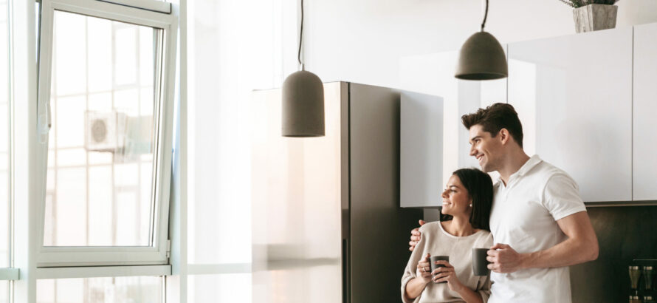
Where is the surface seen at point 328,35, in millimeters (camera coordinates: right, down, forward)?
(-2, -658, 4551)

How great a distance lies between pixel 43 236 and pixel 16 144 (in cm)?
44

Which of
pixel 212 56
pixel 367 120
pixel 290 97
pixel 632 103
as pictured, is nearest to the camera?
pixel 290 97

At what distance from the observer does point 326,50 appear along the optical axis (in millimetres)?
4551

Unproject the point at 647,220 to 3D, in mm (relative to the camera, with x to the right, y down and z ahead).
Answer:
(1329, 287, 3326)

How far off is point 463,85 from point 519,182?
75cm

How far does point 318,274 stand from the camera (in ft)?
11.9

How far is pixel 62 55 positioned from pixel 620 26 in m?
2.55

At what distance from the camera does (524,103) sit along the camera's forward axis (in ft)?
10.9

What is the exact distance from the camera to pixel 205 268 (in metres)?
4.35

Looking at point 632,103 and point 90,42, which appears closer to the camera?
point 632,103

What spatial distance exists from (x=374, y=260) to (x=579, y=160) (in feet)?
3.43

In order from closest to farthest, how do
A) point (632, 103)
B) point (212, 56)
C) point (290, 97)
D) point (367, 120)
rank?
point (290, 97), point (632, 103), point (367, 120), point (212, 56)

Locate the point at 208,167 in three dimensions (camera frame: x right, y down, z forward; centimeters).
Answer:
(-66, 9, 438)

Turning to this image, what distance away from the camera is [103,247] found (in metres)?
3.94

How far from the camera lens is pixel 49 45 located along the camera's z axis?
3678 millimetres

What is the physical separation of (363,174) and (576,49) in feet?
3.54

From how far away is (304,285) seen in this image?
3.68 m

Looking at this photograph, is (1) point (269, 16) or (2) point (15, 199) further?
(1) point (269, 16)

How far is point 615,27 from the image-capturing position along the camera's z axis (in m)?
3.22

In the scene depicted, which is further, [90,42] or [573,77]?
[90,42]

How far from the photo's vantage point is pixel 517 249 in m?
2.79

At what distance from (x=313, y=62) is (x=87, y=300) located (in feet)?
5.87
